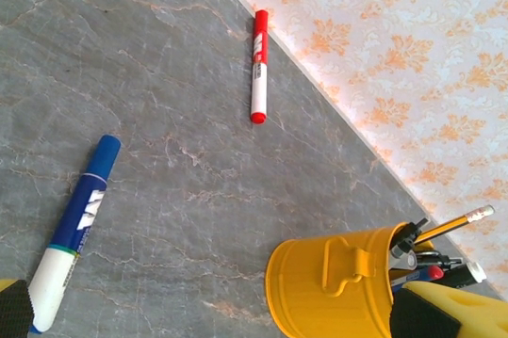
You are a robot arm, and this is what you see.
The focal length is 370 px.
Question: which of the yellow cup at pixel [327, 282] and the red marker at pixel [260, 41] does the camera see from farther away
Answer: The red marker is further away.

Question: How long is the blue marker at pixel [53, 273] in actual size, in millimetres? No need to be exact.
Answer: Somewhere around 127mm.

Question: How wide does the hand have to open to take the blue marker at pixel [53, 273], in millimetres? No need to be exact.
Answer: roughly 18mm

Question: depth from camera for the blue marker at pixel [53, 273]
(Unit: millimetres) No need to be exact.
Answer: Looks like 209mm.

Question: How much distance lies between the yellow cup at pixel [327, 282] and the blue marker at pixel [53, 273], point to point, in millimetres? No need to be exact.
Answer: ~192mm

